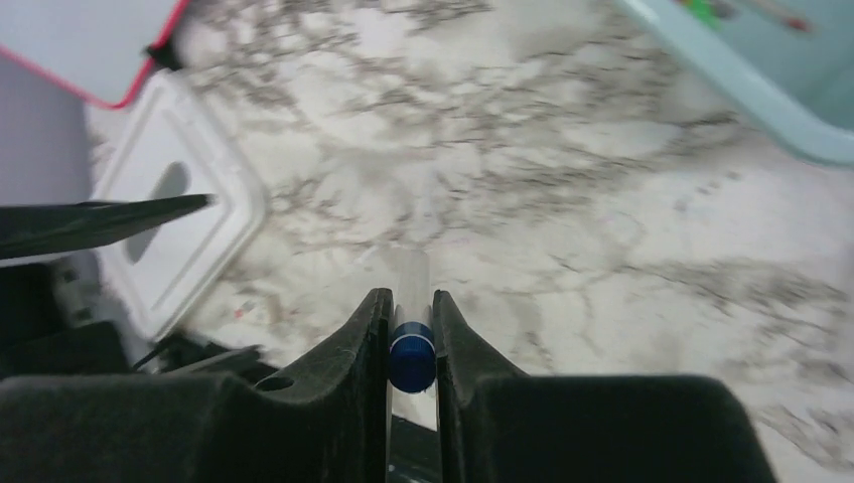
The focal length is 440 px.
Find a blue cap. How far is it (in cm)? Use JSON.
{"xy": [410, 354], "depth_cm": 10.8}
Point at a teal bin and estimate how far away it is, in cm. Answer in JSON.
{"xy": [780, 69], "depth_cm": 26.1}
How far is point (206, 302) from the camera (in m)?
0.538
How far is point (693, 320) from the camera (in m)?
0.310
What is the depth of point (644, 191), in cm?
30.9
